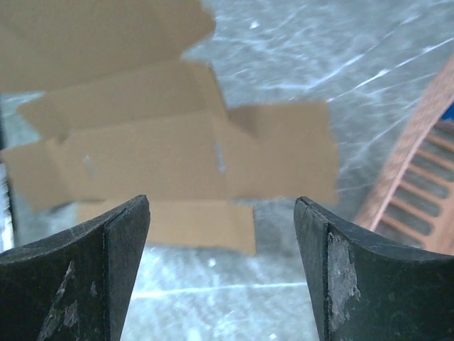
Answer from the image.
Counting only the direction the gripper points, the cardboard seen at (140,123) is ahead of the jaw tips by 12.7 cm.
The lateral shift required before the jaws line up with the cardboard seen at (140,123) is 8.8 cm left.
